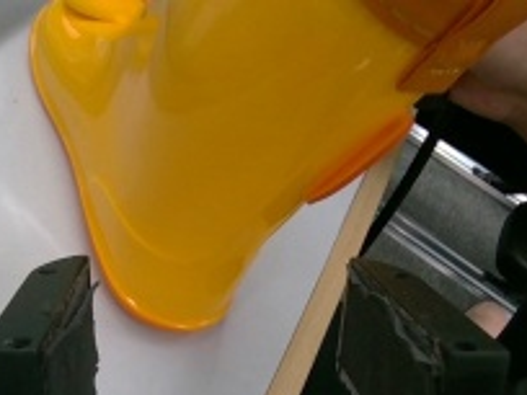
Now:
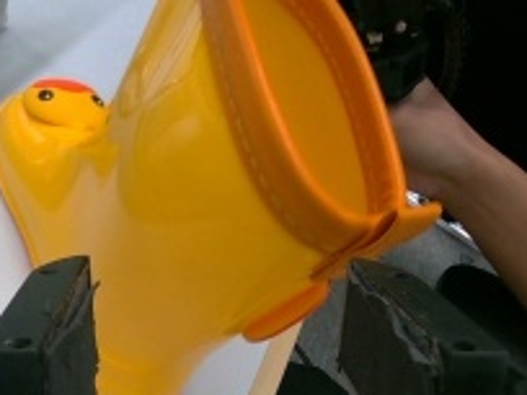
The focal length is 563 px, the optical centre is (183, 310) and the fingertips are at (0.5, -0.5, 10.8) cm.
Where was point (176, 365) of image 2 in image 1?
[230, 257]
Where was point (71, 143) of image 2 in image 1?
[112, 40]
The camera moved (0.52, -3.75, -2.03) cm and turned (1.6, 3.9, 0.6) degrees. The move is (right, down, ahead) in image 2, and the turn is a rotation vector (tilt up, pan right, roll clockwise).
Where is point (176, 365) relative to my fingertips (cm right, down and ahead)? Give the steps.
In image 1: (230, 257)
Lens distortion: small
With the camera's turn undone = (230, 257) rotated by (-1.6, -3.9, -0.6) degrees = (191, 273)
Parallax in y = 273 - 365 = -92 px
Pixels from centre = 273 - 310 = -37 px
Depth = (focal length * move down - pixels from centre * move ahead) / parallax = (563 * (-3.75) - (-37) * (-2.03)) / (-92) = (-2111.25 - 75.11) / (-92) = -2186.36 / (-92) = 23.8 cm
Right of the camera = (x - centre x) * depth / focal length = (176 - 183) * 23.8 / 563 = -0.3 cm
Down from the camera = (y - centre y) * depth / focal length = (365 - 310) * 23.8 / 563 = 2.3 cm
Offset = (right, down, depth) - fingertips = (-0.3, 2.3, 23.8) - (0.5, -0.5, 10.8) = (-0.8, 2.8, 13.0) cm
If I closed now, would that point be between the fingertips? no
